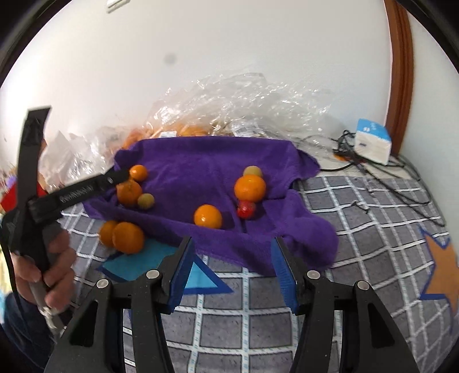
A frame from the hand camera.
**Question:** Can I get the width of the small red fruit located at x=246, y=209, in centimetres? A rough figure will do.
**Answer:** 2

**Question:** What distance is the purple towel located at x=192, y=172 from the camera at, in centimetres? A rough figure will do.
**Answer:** 29

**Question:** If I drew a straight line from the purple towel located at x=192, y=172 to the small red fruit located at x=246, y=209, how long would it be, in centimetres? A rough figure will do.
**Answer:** 14

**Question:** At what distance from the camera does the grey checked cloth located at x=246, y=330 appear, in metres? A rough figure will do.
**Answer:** 0.12

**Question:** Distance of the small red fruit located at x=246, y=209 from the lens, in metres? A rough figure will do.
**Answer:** 0.20

